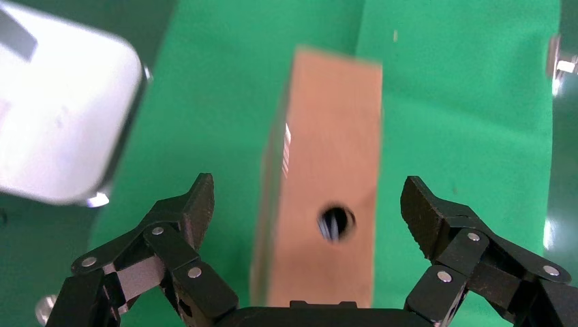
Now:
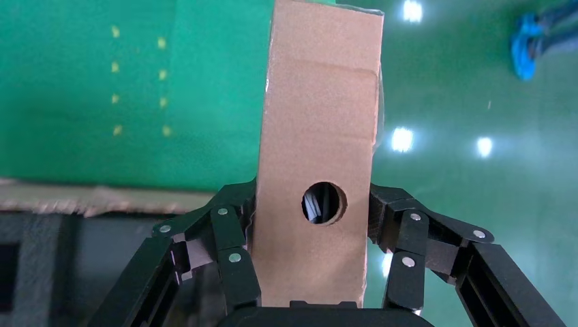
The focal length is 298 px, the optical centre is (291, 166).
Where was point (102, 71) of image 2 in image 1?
[246, 192]
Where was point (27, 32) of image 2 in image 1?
[179, 148]
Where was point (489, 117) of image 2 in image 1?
out of view
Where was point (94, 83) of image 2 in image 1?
[235, 207]
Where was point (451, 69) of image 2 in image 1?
out of view
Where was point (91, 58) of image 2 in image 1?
[237, 177]
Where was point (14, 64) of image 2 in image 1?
[160, 183]
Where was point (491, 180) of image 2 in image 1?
out of view
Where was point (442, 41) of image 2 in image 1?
out of view
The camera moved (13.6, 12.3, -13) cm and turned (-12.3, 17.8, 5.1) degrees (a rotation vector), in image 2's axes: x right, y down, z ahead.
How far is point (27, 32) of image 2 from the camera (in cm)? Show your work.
In image 1: (179, 148)
Lens distortion: small
With the camera's turn undone = (179, 148) rotated by (12.3, -17.8, -5.1) degrees = (42, 89)
Disparity in y = 89 - 32 = 57 px
Pixels from centre = 89 - 166 = -77 px
Depth = (focal length * move down - pixels from centre * move ahead) / disparity = (298 * 12.3 - (-77) * (-13)) / 57 = (3665.4 - 1001) / 57 = 2664.4 / 57 = 46.7 cm
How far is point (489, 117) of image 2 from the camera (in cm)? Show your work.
In image 1: out of view, so can't triangulate
Estimated depth ~ 75.9 cm
